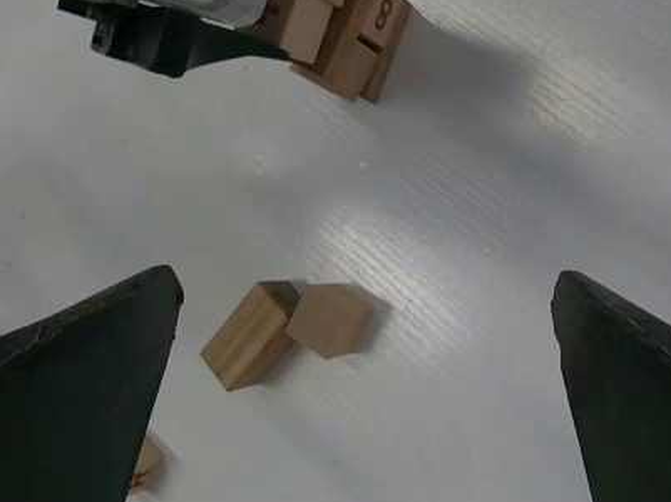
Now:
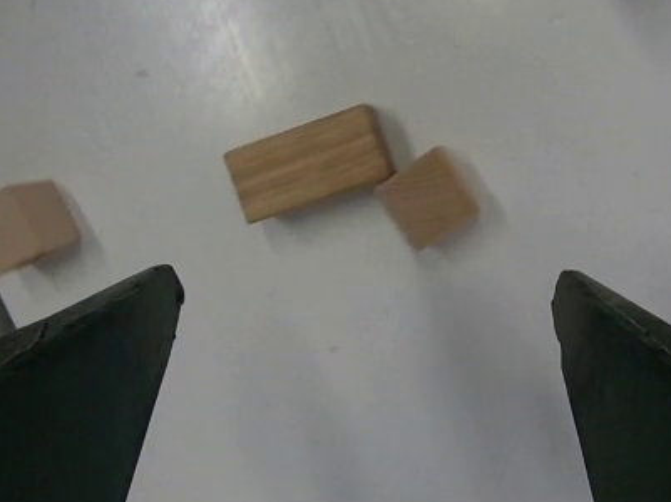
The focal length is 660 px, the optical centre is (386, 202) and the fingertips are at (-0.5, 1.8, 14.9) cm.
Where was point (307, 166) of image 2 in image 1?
[243, 336]
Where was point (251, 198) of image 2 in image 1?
[223, 373]
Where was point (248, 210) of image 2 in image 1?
[224, 382]
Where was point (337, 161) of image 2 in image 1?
[257, 324]
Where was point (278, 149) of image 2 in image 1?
[225, 334]
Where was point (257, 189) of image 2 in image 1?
[223, 366]
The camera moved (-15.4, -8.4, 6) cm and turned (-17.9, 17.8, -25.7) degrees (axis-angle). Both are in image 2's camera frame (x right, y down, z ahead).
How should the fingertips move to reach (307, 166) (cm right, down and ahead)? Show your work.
Match in image 1: (243, 336)
Lens distortion: small
Without the rotation = (243, 336) rotated by (17.9, -17.8, 25.7) degrees = (6, 1)
Shift in x = 6 − 307 = -301 px
Pixels from centre = 6 − 386 = -380 px
Depth = (focal length × move right − pixels from centre × move ahead) ÷ shift = (660 × (-15.4) − (-380) × 6) ÷ (-301) = (-10164 − (-2280)) ÷ (-301) = -7884 ÷ (-301) = 26.2 cm
Right of the camera = (x − centre x) × depth ÷ focal length = (307 − 386) × 26.2 ÷ 660 = -3.1 cm
Down from the camera = (y − centre y) × depth ÷ focal length = (166 − 202) × 26.2 ÷ 660 = -1.4 cm
From the fingertips = (right, down, depth) − fingertips = (-3.1, -1.4, 26.2) − (-0.5, 1.8, 14.9) = (-2.6, -3.2, 11.3) cm
Between the fingers? no
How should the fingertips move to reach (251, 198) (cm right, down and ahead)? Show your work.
Match in image 1: (223, 373)
Lens distortion: small
Without the rotation = (223, 373) rotated by (17.9, -17.8, 25.7) degrees = (-32, 29)
Shift in x = -32 − 251 = -283 px
Pixels from centre = -32 − 386 = -418 px
Depth = (focal length × move right − pixels from centre × move ahead) ÷ shift = (660 × (-15.4) − (-418) × 6) ÷ (-283) = (-10164 − (-2508)) ÷ (-283) = -7656 ÷ (-283) = 27.1 cm
Right of the camera = (x − centre x) × depth ÷ focal length = (251 − 386) × 27.1 ÷ 660 = -5.5 cm
Down from the camera = (y − centre y) × depth ÷ focal length = (198 − 202) × 27.1 ÷ 660 = -0.2 cm
From the fingertips = (right, down, depth) − fingertips = (-5.5, -0.2, 27.1) − (-0.5, 1.8, 14.9) = (-5.0, -2.0, 12.2) cm
Between the fingers? no
